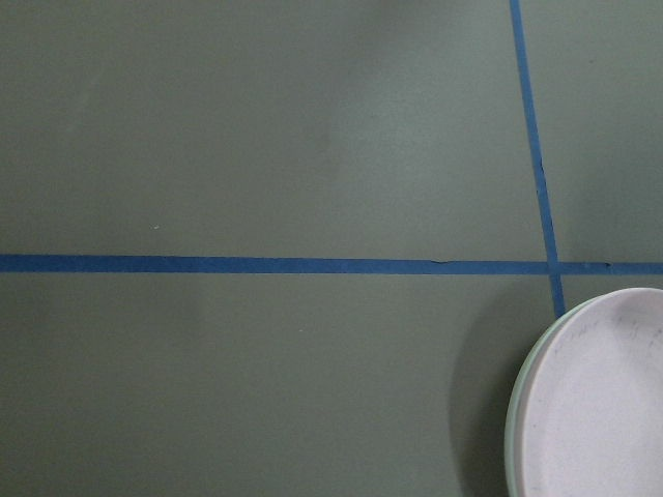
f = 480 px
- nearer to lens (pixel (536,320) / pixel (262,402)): pixel (262,402)
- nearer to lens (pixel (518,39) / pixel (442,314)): pixel (442,314)
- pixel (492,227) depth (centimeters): 35.6
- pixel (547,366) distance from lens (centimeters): 31.8
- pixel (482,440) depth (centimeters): 32.0
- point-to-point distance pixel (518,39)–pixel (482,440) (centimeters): 31.7
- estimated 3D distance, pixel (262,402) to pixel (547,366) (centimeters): 18.6
